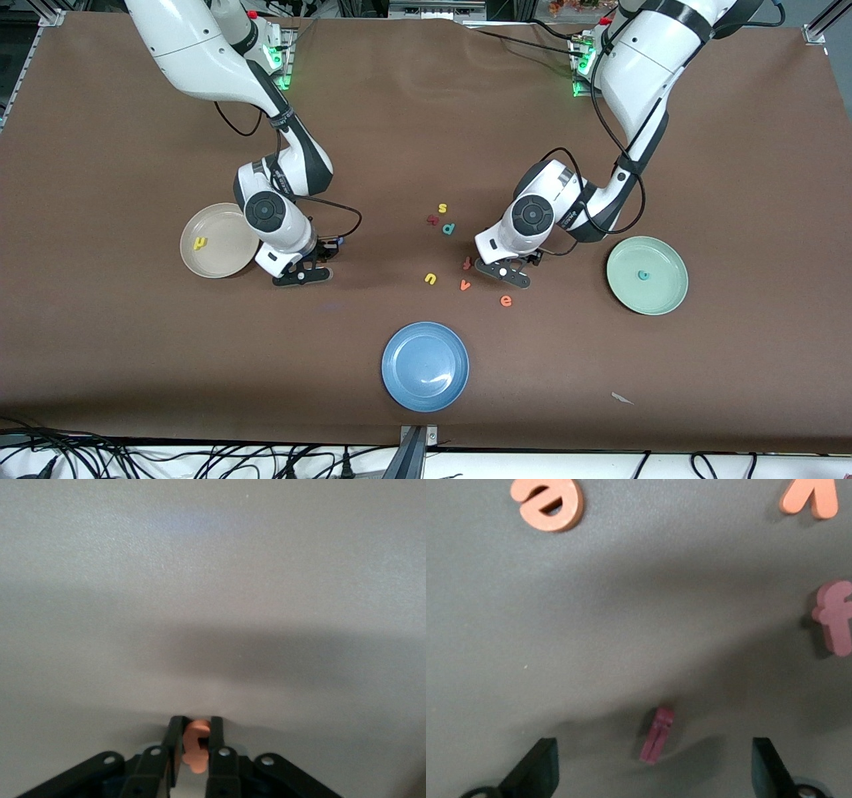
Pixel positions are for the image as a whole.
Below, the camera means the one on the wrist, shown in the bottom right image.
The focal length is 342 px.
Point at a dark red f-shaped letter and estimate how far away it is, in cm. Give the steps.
Pixel: (834, 617)
Edges: (829, 650), (839, 581)
Apparent size = √((839 - 829)² + (650 - 581)²) = 70 px
Actual size ≈ 3.1 cm
Distance = focal length · actual size / apparent size = 342 · 3.1 / 70 = 15.1 cm
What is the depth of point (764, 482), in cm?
14.1
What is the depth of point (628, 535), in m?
0.144
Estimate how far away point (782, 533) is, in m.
0.145
